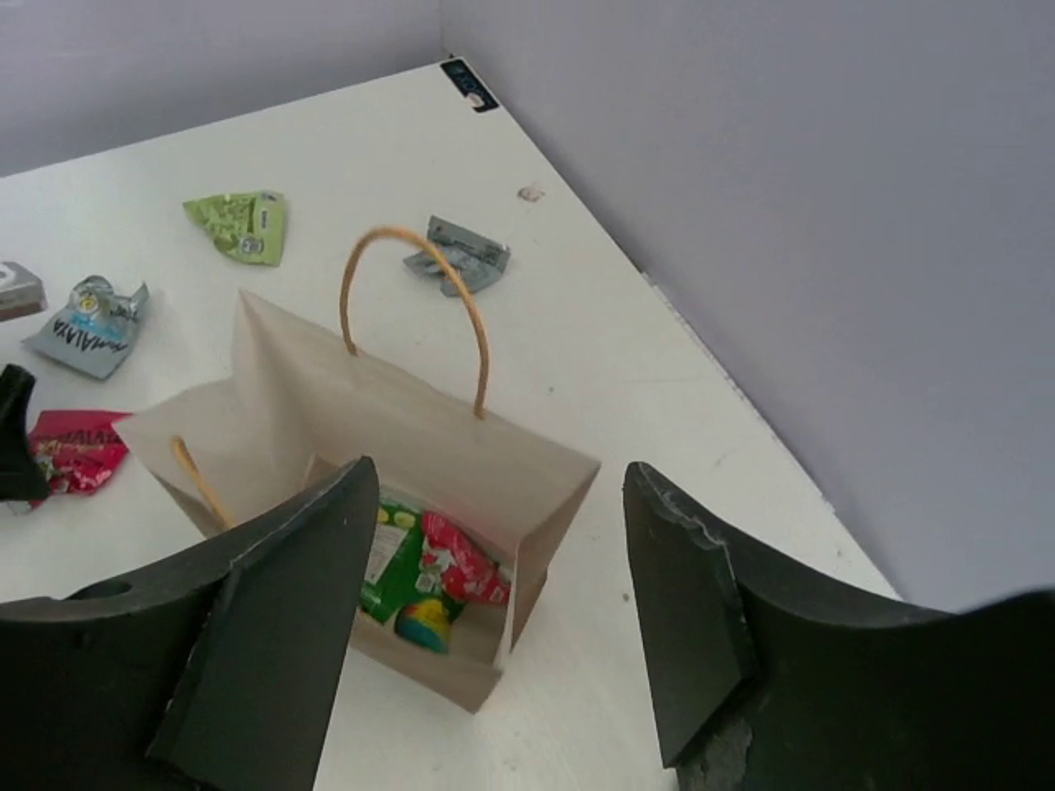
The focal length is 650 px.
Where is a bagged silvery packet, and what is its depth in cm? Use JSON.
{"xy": [89, 336], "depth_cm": 60.1}
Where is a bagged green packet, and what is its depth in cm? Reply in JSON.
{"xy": [243, 223], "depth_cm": 67.5}
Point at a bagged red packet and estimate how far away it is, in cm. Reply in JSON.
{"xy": [78, 449], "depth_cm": 54.1}
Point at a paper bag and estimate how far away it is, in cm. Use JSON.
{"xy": [309, 404], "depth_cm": 41.9}
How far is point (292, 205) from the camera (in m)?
0.72
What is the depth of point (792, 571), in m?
0.09
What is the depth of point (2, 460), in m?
0.45
